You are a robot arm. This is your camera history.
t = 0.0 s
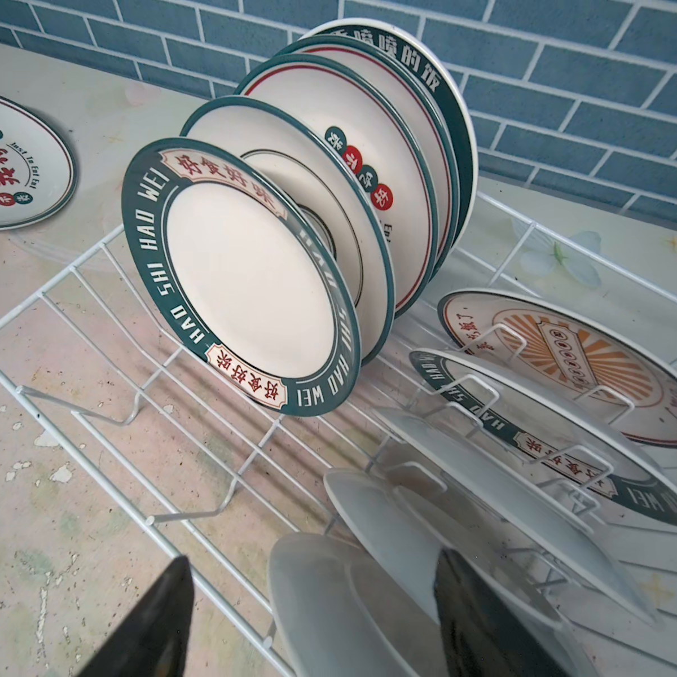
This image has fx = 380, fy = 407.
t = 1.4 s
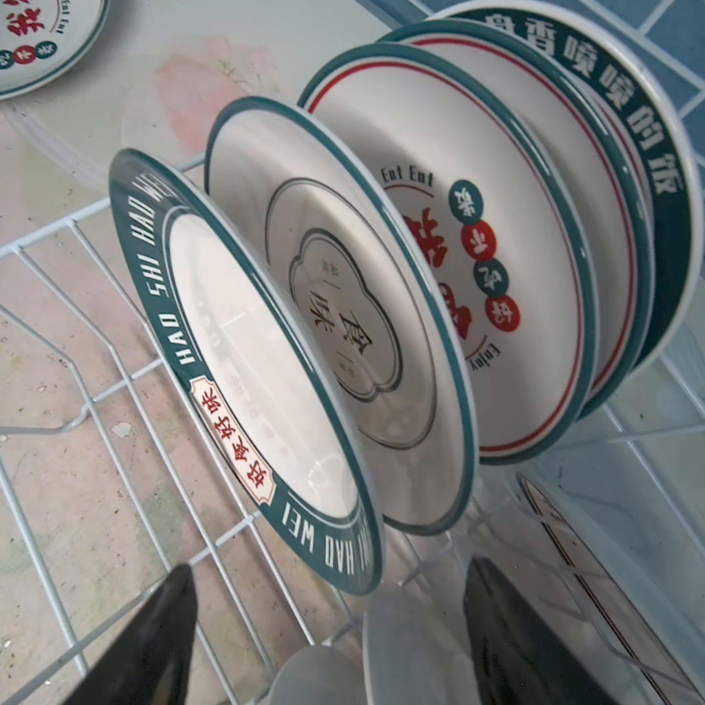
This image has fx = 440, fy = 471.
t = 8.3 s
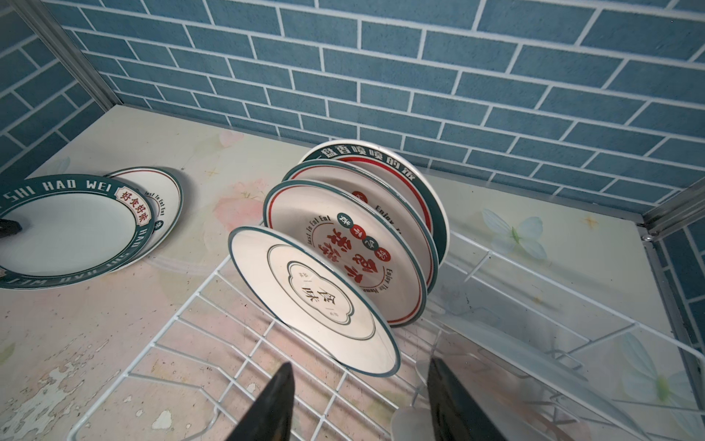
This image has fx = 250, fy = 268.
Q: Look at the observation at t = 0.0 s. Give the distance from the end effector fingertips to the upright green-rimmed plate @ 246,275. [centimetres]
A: 21.0
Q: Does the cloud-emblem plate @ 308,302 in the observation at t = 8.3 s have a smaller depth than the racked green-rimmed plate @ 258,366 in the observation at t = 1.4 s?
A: nope
